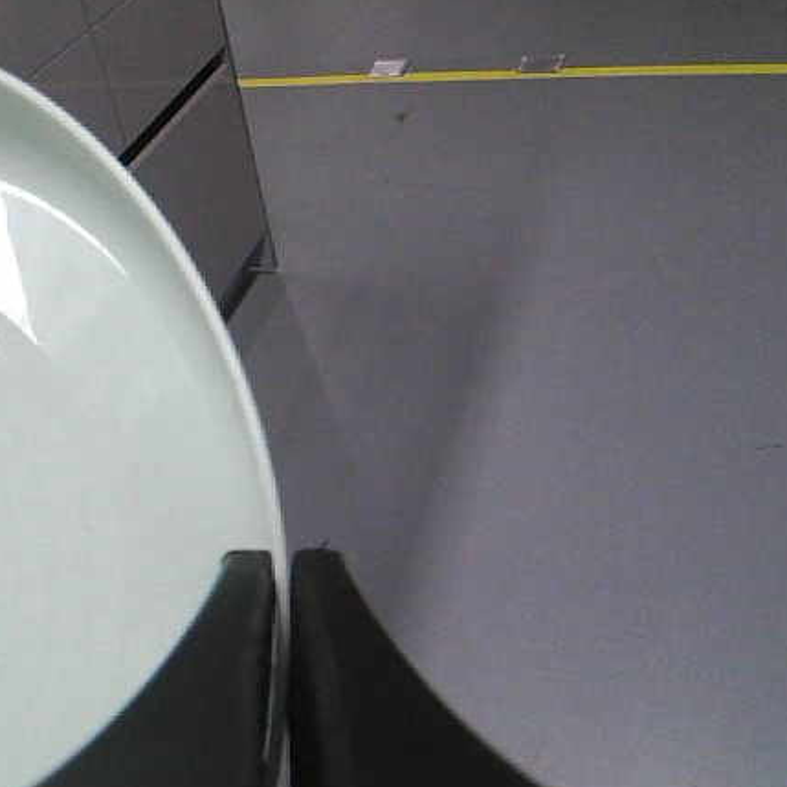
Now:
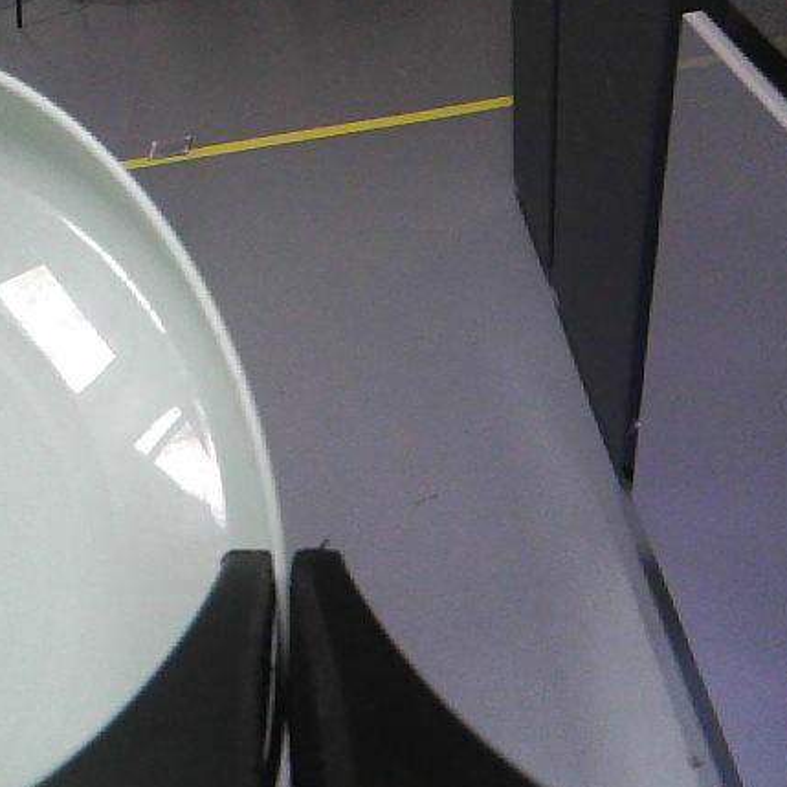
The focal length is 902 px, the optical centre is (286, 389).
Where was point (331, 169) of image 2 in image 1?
[712, 108]
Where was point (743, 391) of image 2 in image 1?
out of view
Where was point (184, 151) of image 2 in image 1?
[554, 69]
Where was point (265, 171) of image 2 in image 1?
[638, 100]
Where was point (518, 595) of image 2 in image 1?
out of view
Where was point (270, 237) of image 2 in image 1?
[634, 166]
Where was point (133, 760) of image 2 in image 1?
on the gripper
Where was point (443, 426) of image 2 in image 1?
out of view
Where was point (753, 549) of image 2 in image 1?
out of view
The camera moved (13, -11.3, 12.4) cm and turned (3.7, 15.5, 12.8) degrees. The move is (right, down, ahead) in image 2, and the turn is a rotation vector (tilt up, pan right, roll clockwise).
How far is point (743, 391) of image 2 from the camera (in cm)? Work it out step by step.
Same point in image 1: out of view, so can't triangulate
Depth ~ 77.1 cm
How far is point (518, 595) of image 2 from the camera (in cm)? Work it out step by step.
Same point in image 1: out of view, so can't triangulate
Depth ~ 125.1 cm
